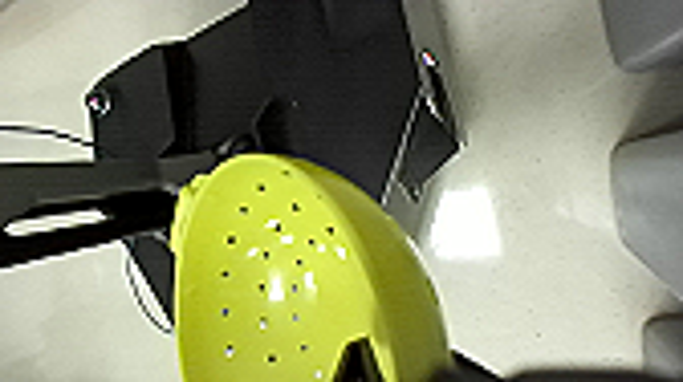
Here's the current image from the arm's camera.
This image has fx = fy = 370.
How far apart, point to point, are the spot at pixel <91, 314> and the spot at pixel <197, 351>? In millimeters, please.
1378 mm
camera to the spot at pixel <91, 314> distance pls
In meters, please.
1.247 m
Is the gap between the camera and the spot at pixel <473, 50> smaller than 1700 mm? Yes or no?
yes
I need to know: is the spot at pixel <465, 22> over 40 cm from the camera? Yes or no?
yes
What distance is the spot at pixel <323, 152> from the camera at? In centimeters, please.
49.0 cm
